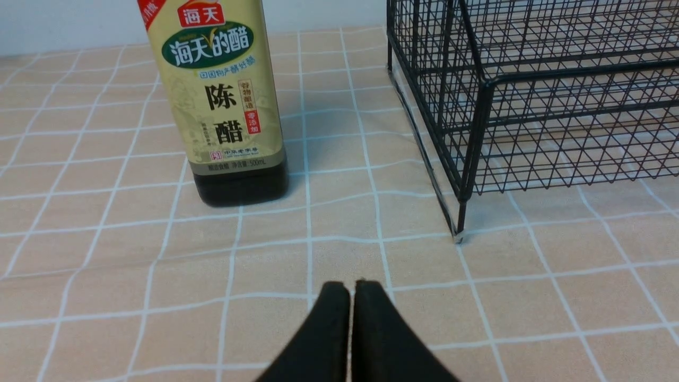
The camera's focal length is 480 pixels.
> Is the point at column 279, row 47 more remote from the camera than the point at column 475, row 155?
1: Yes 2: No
1: Yes
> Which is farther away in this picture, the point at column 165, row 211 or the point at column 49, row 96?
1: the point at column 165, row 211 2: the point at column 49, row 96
2: the point at column 49, row 96
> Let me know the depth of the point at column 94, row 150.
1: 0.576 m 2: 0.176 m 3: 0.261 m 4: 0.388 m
4: 0.388 m
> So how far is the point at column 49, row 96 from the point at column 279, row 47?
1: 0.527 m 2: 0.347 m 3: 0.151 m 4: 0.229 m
4: 0.229 m
